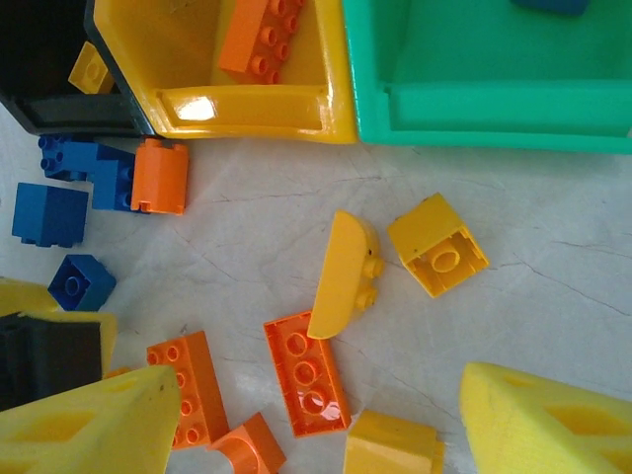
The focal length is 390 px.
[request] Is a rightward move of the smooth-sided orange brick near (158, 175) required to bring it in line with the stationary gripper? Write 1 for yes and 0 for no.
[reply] 1
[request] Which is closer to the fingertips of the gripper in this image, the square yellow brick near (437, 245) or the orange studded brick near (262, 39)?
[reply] square yellow brick
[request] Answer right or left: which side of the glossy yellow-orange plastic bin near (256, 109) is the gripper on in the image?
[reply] right
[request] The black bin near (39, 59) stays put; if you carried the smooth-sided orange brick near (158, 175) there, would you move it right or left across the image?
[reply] left
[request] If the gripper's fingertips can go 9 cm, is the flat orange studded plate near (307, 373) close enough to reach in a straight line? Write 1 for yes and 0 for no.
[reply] 0
